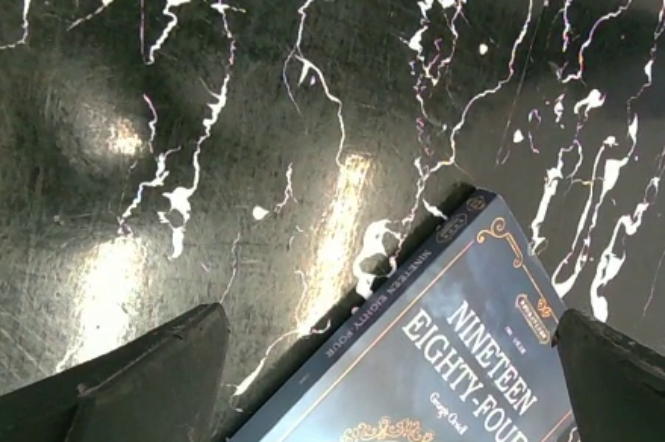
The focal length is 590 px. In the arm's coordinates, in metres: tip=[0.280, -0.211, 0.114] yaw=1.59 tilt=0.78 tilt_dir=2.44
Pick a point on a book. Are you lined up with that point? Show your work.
Book: at (424, 407)
Where the gripper would land if lowered vertically: (251, 223)
Offset right in the image ≈ 0.073 m
Offset up in the image ≈ -0.099 m
Image right, in the arm's axes = (cos(yaw), sin(yaw)) = (cos(1.59), sin(1.59)) = (-0.019, 1.000)
Image up, in the arm's axes = (-sin(yaw), cos(yaw)) = (-1.000, -0.019)
Move = offset right × image right + offset up × image up = 0.073 × (-0.019, 1.000) + (-0.099) × (-1.000, -0.019) = (0.098, 0.075) m
Goal = tip + move = (0.280, -0.211) + (0.098, 0.075) = (0.378, -0.136) m
Length of the move = √(0.098² + 0.075²) = 0.123 m
Lined up (within 0.02 m)? 0.123 ≥ 0.02, so no
